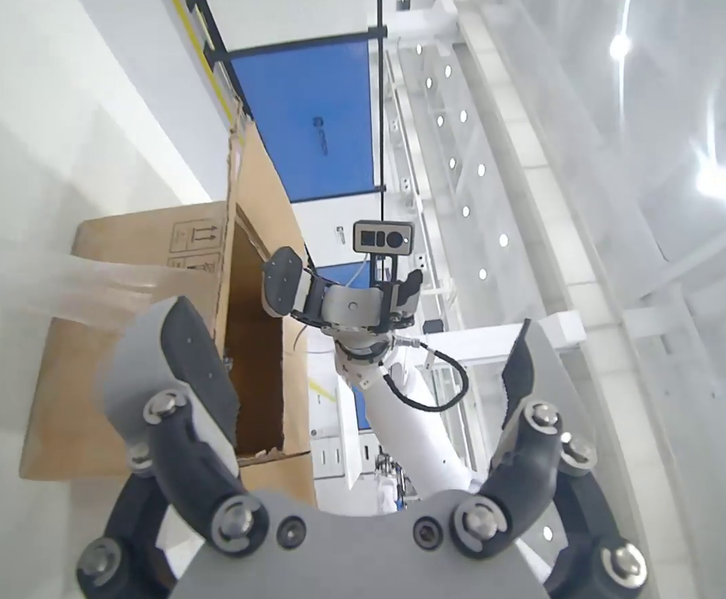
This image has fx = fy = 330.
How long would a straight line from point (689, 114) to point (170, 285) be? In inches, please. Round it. Around 187 in, point to point.
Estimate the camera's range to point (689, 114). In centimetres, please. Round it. Estimated at 297 cm.
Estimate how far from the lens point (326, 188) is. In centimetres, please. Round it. It's 336 cm away.
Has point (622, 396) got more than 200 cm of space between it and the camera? yes
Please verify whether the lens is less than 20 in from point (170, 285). yes
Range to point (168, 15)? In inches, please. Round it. 65 in, roughly.
